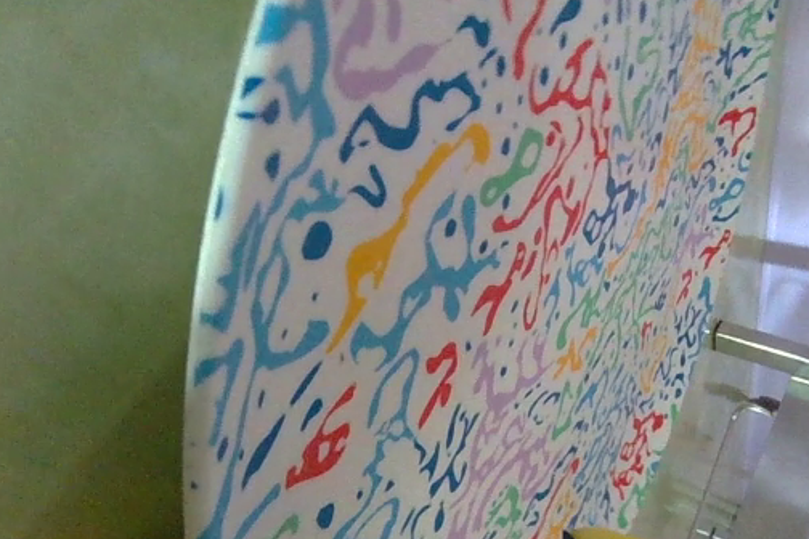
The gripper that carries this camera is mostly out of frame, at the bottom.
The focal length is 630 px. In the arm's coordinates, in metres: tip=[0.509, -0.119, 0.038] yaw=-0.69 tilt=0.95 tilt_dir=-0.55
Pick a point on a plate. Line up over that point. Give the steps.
Plate: pixel (485, 146)
Where the gripper would land: (392, 506)
Offset right in the picture: about 0.020 m
Offset up in the picture: about 0.053 m
Picture right, in the arm's axes = (cos(yaw), sin(yaw)) = (cos(-0.69), sin(-0.69)) = (0.771, -0.637)
Picture up, in the arm's axes = (-sin(yaw), cos(yaw)) = (0.637, 0.771)
Move = offset right * picture right + offset up * picture up = 0.020 * (0.771, -0.637) + 0.053 * (0.637, 0.771) = (0.049, 0.028) m
Goal = tip + move = (0.509, -0.119) + (0.049, 0.028) = (0.558, -0.091) m
Distance to move = sqrt(0.049^2 + 0.028^2) = 0.056 m
Already lined up (within 0.02 m)? 0.056 >= 0.02, so no
